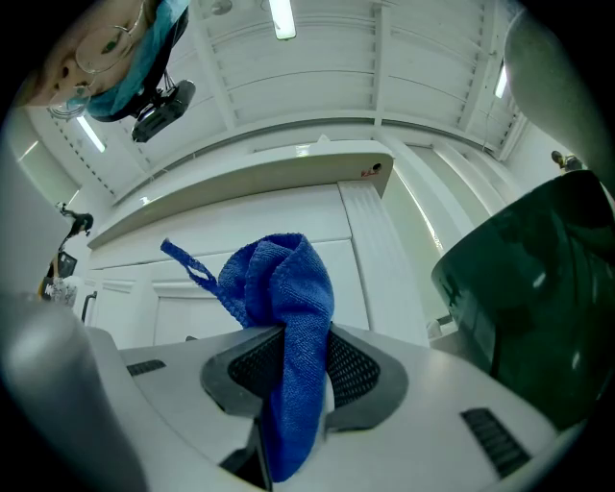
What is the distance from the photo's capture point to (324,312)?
0.095 m

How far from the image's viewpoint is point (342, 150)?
16.5 cm

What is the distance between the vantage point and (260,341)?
0.070 meters

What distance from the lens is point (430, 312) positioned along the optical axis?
68.0 centimetres

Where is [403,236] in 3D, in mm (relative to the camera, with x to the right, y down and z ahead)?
(683, -97, 933)

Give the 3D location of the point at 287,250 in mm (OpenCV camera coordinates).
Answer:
(-14, 0, 99)

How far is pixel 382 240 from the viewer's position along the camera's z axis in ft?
0.467

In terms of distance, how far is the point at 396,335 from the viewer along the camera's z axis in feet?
0.327

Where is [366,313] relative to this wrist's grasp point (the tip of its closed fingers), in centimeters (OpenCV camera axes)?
(5.6, 0.1, 0.6)

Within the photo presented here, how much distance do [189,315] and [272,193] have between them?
18.7 centimetres

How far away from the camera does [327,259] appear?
13.8 centimetres

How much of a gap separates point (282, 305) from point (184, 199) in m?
0.241

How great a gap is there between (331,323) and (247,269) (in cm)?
7.4

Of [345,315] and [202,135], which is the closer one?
[345,315]

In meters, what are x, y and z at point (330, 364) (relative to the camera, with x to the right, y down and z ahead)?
(0.016, 0.082, 0.088)

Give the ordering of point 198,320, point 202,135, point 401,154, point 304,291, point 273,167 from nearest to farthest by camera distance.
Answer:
point 304,291 → point 198,320 → point 273,167 → point 401,154 → point 202,135

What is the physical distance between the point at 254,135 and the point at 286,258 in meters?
2.374

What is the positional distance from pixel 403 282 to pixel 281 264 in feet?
0.365

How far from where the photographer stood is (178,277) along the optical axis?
0.463 feet

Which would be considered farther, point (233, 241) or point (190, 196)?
point (190, 196)

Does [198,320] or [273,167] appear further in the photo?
[273,167]

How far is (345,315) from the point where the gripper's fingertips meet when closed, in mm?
39

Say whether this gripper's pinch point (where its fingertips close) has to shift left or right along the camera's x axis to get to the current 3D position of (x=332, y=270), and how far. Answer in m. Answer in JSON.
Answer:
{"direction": "right", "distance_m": 0.030}

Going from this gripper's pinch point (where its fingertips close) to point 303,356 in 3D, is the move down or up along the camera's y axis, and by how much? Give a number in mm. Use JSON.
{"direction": "down", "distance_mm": 18}

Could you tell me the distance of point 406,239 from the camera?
92.1 centimetres

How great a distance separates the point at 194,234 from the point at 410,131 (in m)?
2.761

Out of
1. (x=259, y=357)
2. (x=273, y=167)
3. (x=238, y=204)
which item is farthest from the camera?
(x=238, y=204)
